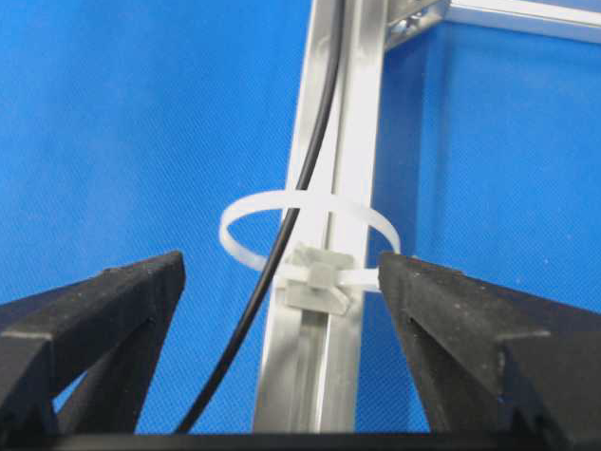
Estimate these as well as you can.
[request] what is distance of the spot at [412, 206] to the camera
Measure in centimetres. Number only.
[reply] 23.8
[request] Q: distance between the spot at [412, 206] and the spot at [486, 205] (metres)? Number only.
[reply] 0.030
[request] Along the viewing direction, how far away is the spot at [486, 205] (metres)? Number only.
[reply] 0.241
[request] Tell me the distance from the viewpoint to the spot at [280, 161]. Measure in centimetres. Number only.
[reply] 24.2
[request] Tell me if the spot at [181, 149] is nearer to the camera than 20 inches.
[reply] Yes
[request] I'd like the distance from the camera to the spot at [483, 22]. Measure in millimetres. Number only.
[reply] 271
